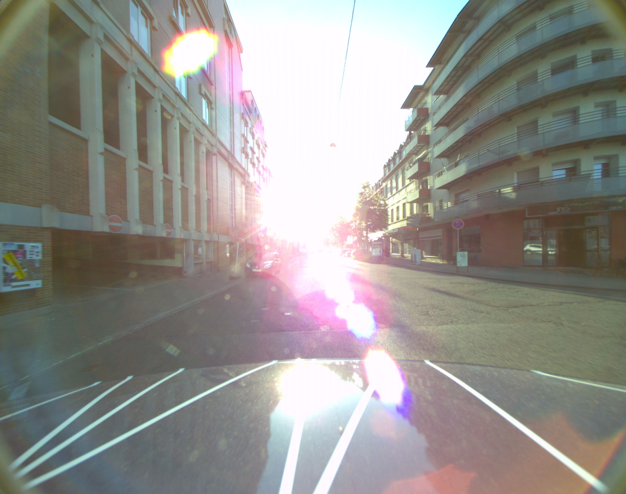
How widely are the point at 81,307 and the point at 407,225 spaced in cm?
3026

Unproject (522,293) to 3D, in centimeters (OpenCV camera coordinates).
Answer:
(760, 161, 802)

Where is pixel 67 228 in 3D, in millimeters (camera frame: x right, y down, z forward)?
(-6694, -566, 5960)

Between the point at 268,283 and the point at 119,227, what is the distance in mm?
6249

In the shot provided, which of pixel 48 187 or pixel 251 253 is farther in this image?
pixel 251 253

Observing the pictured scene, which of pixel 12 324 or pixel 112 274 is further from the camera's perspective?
pixel 112 274

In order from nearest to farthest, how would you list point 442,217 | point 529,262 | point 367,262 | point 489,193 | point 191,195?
point 191,195 → point 529,262 → point 489,193 → point 442,217 → point 367,262

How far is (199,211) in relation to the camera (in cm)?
1306

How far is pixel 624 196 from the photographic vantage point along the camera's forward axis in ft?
33.9

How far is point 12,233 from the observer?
4837 mm

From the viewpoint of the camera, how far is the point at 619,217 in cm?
1160

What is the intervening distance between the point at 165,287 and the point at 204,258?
3.81 m

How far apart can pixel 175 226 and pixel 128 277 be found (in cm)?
374

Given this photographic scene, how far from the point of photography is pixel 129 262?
12020 mm

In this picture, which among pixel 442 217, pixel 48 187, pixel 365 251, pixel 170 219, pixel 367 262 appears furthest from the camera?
pixel 365 251

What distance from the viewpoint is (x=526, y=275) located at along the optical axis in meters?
11.9

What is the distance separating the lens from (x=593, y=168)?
38.1 ft

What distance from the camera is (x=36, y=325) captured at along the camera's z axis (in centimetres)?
507

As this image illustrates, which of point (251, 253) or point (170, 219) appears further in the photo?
point (251, 253)

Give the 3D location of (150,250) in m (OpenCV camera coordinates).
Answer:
(-15.00, 0.09, 20.09)

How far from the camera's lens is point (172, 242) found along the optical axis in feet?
39.6

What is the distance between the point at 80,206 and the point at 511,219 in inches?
819

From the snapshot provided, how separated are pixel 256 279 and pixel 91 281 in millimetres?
7259
